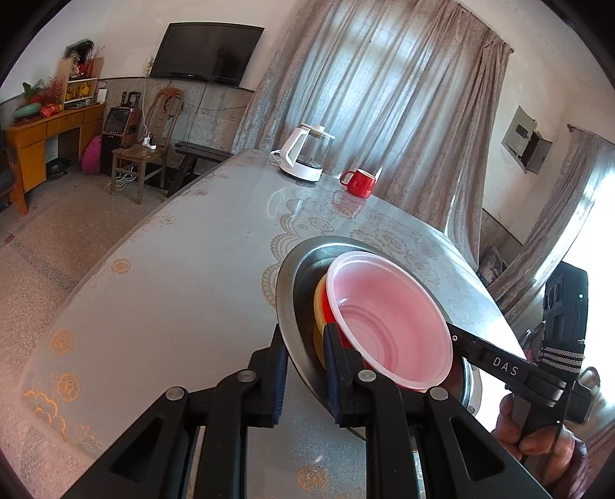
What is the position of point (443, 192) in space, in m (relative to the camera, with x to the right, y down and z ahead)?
(1.138, -0.629, 1.642)

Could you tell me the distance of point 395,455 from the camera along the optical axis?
0.042 meters

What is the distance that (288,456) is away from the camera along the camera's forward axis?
14.7 centimetres

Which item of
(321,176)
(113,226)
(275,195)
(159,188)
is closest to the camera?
(275,195)

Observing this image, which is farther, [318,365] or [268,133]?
[268,133]

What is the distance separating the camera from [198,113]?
1592mm

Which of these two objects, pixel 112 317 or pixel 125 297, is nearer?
pixel 112 317

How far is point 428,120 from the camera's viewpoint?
4.721ft

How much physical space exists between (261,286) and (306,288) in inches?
5.88

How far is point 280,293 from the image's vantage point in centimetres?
12.7

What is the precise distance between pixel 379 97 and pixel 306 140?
137.7cm

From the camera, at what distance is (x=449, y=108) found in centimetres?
133.0

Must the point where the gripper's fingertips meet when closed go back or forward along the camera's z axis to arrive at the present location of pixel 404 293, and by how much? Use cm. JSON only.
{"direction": "forward", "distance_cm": 5.6}

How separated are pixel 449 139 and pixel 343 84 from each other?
95.6 centimetres

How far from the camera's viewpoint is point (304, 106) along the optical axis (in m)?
1.533

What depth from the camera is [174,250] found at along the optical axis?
0.273 m

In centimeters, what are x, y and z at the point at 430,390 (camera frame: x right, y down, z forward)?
(4.3, 4.2, 6.5)

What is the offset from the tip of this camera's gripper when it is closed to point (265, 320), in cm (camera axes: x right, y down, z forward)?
(-4.3, 2.2, 12.1)

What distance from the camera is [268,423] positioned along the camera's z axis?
63 millimetres

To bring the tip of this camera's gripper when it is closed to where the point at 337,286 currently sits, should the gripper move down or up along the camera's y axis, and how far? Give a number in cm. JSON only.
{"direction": "up", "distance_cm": 2.1}

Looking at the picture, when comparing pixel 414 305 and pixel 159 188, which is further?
pixel 159 188

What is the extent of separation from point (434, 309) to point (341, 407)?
141mm

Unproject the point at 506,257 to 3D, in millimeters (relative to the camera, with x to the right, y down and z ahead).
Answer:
(2503, -135, 2145)

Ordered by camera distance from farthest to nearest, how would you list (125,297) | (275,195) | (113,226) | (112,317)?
(113,226), (275,195), (125,297), (112,317)

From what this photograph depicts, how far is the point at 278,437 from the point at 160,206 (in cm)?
37.0

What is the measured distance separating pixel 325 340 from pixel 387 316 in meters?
0.102

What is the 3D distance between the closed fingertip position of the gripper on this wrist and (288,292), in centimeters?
2.4
